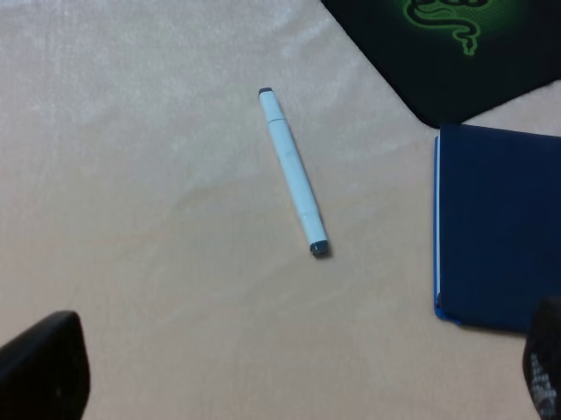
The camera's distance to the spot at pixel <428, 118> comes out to 448 millimetres.
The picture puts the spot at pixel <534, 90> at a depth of 468 millimetres.
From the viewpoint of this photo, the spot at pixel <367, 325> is 355 millimetres away.
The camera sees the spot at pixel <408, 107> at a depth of 455 millimetres.
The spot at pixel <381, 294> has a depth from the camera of 366 millimetres.
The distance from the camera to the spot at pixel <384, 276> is 374 millimetres.
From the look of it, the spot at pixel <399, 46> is 491 millimetres from the camera.
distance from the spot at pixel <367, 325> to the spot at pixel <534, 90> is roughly 268 millimetres
